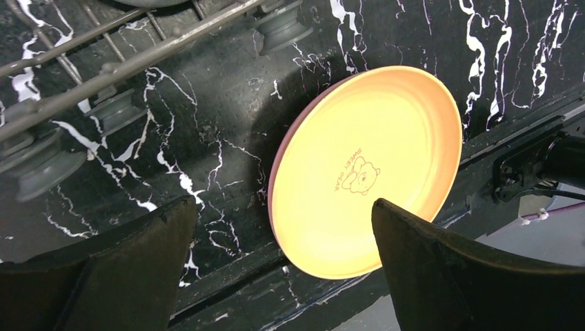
- lens-to-orange plate near (372, 146) distance: 11 inches
- the bear near (360, 179) distance from fingertips: 6 inches
